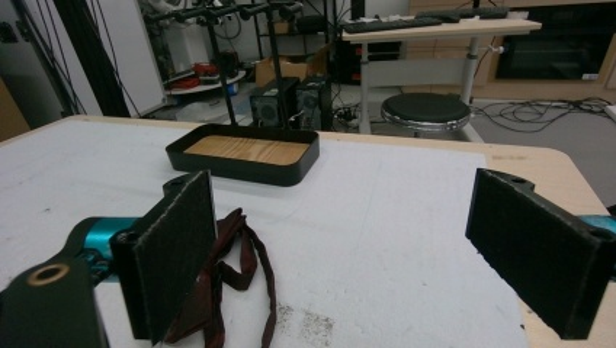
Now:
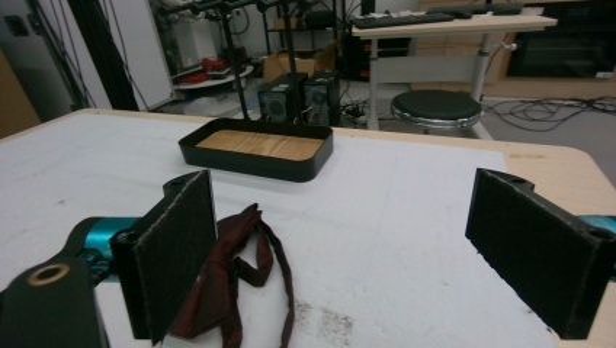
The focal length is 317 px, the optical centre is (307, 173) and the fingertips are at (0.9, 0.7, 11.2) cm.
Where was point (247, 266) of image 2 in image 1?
[231, 270]
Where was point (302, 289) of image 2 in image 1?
[285, 292]
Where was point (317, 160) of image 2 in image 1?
[302, 164]
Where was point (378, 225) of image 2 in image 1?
[361, 228]
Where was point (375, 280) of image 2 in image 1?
[356, 282]
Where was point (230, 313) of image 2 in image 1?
[212, 317]
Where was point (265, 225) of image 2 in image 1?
[249, 229]
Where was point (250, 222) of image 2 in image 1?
[234, 227]
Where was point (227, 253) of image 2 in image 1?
[211, 258]
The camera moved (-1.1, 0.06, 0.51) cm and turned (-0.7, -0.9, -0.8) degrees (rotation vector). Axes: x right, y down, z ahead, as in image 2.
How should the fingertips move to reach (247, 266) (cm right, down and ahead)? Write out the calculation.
Same point in image 1: (231, 270)
Lens distortion: small
With the camera's turn undone = (231, 270) rotated by (0.7, 0.9, 0.8) degrees = (235, 264)
Shift in x = 235 − 247 = -12 px
Pixels from centre = 235 − 307 = -72 px
Depth = (focal length × move right − pixels from centre × move ahead) / shift = (317 × (-1.1) − (-72) × 0.51) / (-12) = (-348.7 − (-36.72)) / (-12) = -311.98 / (-12) = 26.0 cm
Right of the camera = (x − centre x) × depth / focal length = (247 − 307) × 26.0 / 317 = -4.9 cm
Down from the camera = (y − centre y) × depth / focal length = (266 − 173) × 26.0 / 317 = 7.6 cm
From the fingertips = (right, down, depth) − fingertips = (-4.9, 7.6, 26.0) − (0.9, 0.7, 11.2) = (-5.8, 6.9, 14.8) cm
Between the fingers? no
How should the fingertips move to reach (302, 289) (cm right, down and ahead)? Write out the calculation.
Same point in image 1: (285, 292)
Lens distortion: small
With the camera's turn undone = (285, 292) rotated by (0.7, 0.9, 0.8) degrees = (288, 287)
Shift in x = 288 − 302 = -14 px
Pixels from centre = 288 − 307 = -19 px
Depth = (focal length × move right − pixels from centre × move ahead) / shift = (317 × (-1.1) − (-19) × 0.51) / (-14) = (-348.7 − (-9.69)) / (-14) = -339.01 / (-14) = 24.2 cm
Right of the camera = (x − centre x) × depth / focal length = (302 − 307) × 24.2 / 317 = -0.4 cm
Down from the camera = (y − centre y) × depth / focal length = (289 − 173) × 24.2 / 317 = 8.9 cm
From the fingertips = (right, down, depth) − fingertips = (-0.4, 8.9, 24.2) − (0.9, 0.7, 11.2) = (-1.3, 8.2, 13.0) cm
Between the fingers? no
